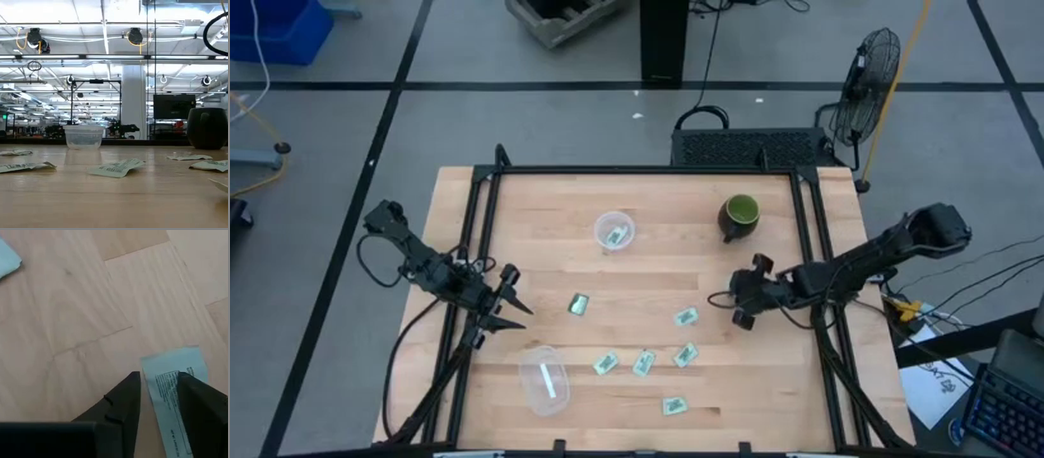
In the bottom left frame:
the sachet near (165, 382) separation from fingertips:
0.5 centimetres
